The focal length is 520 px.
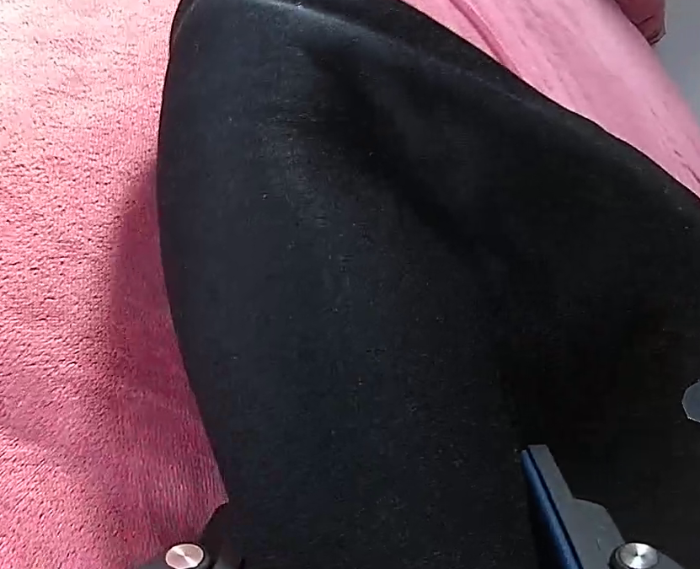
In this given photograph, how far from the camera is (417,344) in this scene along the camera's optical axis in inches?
3.77

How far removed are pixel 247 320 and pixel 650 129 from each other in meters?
0.72

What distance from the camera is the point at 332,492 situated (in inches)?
3.13

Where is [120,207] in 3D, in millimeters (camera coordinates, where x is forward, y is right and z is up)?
(153, -74, 25)

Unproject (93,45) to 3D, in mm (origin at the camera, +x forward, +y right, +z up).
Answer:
(168, -101, 92)

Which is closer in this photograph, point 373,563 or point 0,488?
point 373,563

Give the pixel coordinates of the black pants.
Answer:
(420, 251)

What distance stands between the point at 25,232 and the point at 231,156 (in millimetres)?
80

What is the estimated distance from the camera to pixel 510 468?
0.309 feet

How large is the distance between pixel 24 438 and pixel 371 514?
3.86 inches

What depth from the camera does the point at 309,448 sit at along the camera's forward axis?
0.08 meters

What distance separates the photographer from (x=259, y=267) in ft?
0.30

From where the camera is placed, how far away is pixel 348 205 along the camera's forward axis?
0.338 feet

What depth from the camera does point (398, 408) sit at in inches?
3.46

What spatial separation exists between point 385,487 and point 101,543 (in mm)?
87

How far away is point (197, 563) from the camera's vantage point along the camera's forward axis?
7.8cm

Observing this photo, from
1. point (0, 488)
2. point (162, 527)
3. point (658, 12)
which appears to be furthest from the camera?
point (658, 12)

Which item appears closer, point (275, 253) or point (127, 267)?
point (275, 253)
